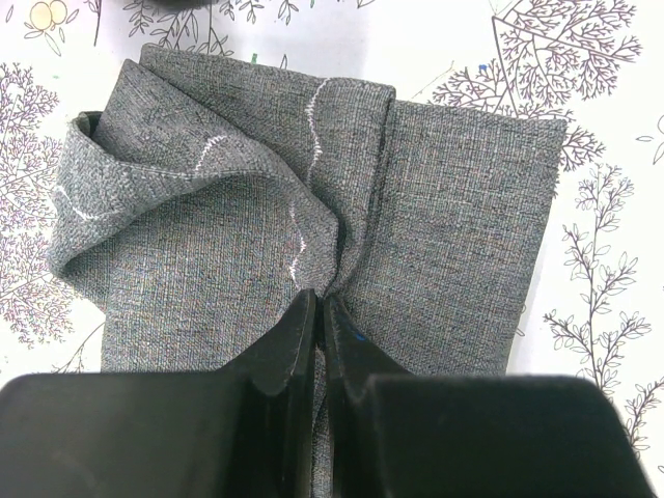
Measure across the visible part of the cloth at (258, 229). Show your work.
Physical size ~ 15.7 cm
Edges: (54, 195), (530, 276)
Size in pixels = sqrt((530 - 54)**2 + (276 - 195)**2) = 483 px
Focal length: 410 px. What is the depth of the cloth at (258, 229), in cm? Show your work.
Distance = focal length * physical size / size in pixels = 410 * 15.7 / 483 = 13.3 cm
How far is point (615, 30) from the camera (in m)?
0.13
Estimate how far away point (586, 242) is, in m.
0.14
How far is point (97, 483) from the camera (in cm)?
2.9
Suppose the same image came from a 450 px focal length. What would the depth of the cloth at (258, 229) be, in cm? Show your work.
Distance = focal length * physical size / size in pixels = 450 * 15.7 / 483 = 14.6 cm
